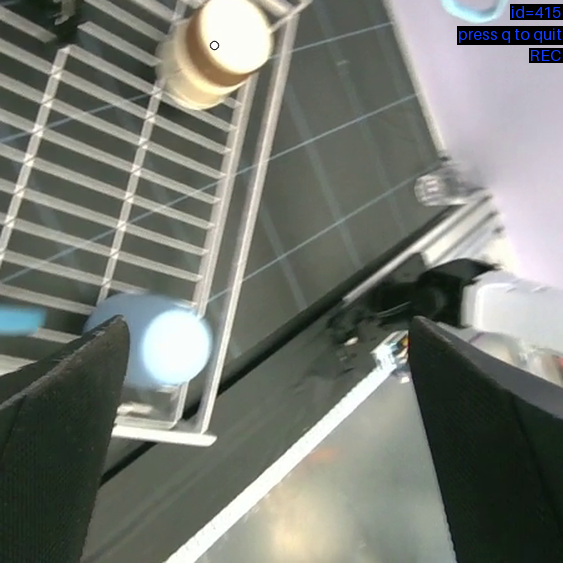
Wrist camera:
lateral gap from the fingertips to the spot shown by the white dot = Left by 2 inches.
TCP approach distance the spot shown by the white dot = 12 inches.
